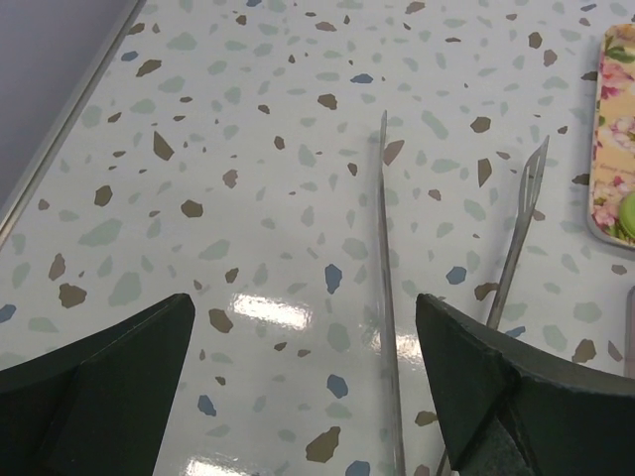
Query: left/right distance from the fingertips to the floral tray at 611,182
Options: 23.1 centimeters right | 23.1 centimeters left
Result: 23.1 centimeters right
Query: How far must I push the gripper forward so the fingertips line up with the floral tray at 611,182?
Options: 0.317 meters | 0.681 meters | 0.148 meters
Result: 0.148 meters
